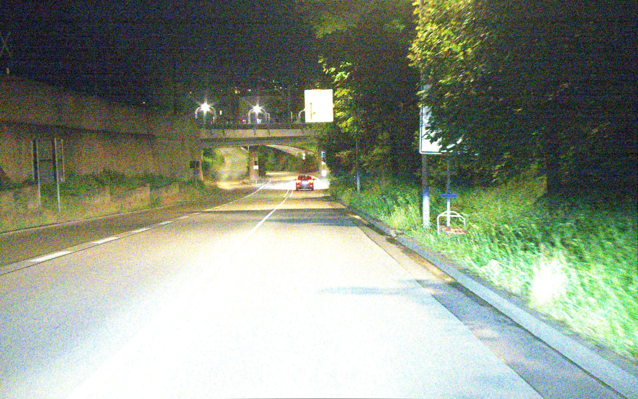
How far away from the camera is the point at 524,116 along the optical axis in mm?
17035

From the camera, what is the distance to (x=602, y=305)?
10.3 m

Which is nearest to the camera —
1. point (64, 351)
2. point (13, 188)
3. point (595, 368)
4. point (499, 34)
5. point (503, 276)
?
point (595, 368)

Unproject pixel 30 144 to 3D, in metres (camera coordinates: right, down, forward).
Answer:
(-12.09, -2.14, 47.97)

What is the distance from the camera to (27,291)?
15.5m

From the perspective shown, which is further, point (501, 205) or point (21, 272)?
point (501, 205)

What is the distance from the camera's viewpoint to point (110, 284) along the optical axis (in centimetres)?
1655

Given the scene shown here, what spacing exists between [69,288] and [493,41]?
7.11 metres

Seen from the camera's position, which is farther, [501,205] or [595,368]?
[501,205]

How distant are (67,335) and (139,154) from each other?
67310 millimetres

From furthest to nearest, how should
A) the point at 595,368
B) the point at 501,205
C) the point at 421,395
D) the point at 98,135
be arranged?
1. the point at 98,135
2. the point at 501,205
3. the point at 595,368
4. the point at 421,395

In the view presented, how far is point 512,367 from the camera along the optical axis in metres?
9.34

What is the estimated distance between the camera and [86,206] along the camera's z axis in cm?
4421

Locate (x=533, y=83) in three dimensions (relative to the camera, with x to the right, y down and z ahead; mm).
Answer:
(2961, -1517, 15546)

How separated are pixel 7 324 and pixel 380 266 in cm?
915

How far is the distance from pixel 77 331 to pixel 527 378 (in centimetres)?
485

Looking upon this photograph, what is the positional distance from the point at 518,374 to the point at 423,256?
13185 millimetres

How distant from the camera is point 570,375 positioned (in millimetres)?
8857

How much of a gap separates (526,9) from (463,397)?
885cm

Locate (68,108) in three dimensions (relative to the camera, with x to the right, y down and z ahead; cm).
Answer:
(-1246, -434, 5708)

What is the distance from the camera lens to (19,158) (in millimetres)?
46139

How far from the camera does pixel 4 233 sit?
31855mm

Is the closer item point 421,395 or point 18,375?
point 421,395
